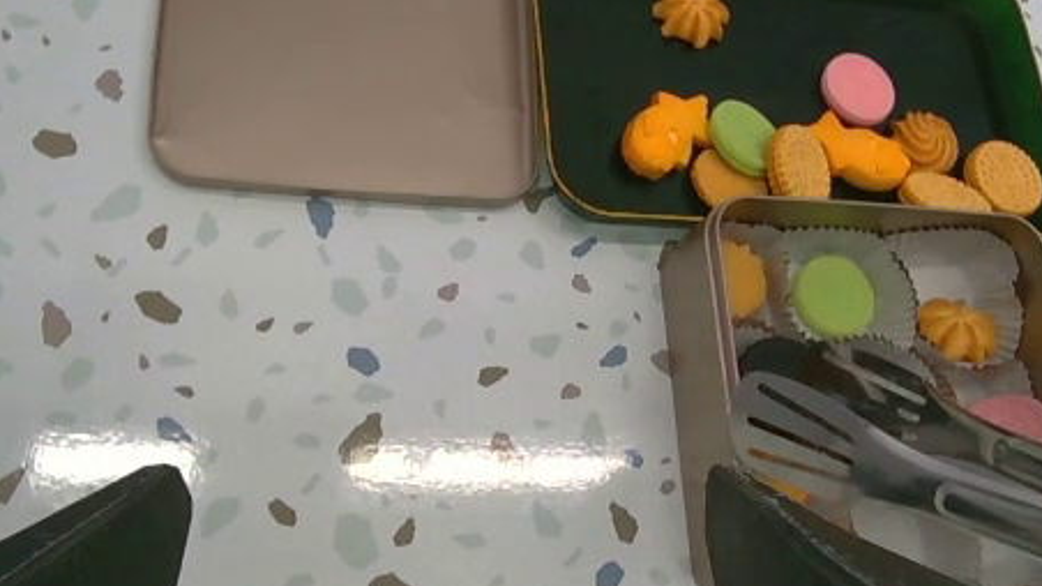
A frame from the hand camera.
The pink cookie located at [858, 93] — depth? Tell me briefly.
Approximately 50.7 centimeters.
What distance is the dark green tray located at [941, 24] from the camera at? Tell me briefly.
About 55.7 centimeters.
gripper aperture needed for the pink cookie located at [858, 93]? Tell me briefly.
4.6 centimeters wide.
